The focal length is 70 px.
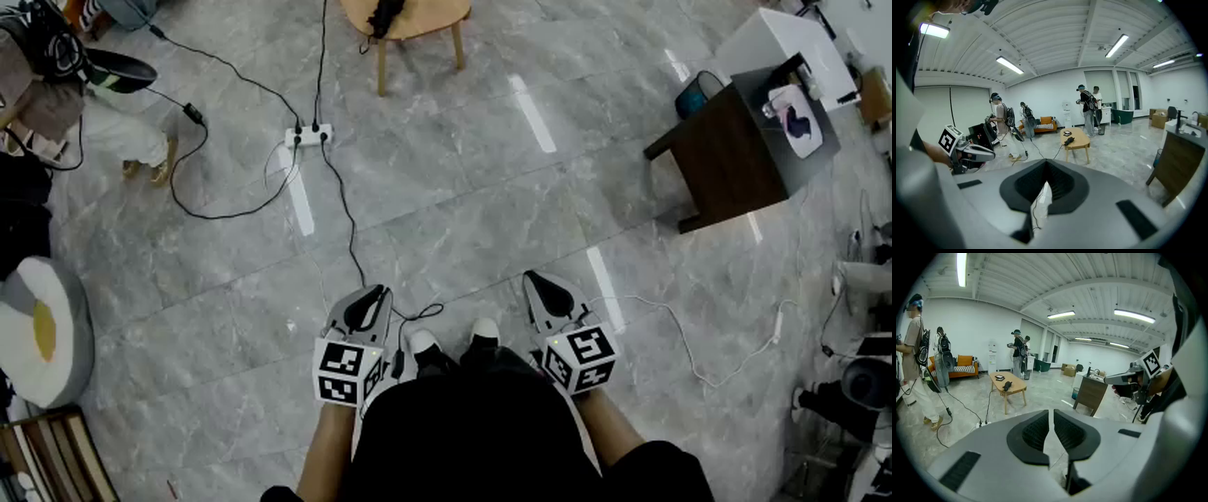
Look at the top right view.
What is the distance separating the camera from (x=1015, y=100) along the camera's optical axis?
3.44m

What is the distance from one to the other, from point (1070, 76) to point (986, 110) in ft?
12.69

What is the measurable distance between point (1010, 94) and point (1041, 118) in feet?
7.15

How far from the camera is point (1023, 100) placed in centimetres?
336.9

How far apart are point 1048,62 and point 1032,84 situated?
4.182ft

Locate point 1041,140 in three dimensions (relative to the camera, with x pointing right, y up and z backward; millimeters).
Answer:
(-280, -534, -2494)

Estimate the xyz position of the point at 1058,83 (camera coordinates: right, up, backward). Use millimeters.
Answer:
(432, 1813, -2949)

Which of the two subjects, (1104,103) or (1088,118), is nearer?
(1088,118)

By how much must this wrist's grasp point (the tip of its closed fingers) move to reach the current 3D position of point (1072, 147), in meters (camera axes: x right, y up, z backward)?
(0.349, -0.279, -0.912)

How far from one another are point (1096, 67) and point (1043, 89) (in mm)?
2679

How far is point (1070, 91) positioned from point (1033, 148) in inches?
106.12

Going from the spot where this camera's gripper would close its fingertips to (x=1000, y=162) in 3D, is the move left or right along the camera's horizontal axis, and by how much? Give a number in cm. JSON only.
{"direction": "left", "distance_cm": 119.0}

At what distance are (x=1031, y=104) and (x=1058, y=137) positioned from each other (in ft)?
6.59

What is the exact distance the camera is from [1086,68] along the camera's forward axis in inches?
102.69

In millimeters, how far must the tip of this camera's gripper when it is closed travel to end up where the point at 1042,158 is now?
1613

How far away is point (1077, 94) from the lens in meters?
2.93

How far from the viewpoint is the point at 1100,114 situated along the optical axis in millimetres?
2255

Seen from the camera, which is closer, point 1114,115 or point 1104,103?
point 1114,115

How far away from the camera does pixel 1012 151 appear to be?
156.7 cm

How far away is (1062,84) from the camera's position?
2933mm

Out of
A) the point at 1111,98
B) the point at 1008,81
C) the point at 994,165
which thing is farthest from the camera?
the point at 1008,81

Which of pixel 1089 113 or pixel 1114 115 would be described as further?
pixel 1114 115

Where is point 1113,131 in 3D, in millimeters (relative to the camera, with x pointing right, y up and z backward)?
(2120, -206, -1988)

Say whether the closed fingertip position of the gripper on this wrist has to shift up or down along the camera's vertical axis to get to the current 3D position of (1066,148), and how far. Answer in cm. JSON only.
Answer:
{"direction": "down", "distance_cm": 33.1}

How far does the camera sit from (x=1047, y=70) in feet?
9.08

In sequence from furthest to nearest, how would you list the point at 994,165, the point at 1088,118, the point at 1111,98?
the point at 1111,98, the point at 1088,118, the point at 994,165

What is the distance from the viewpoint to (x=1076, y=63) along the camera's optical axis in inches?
96.55
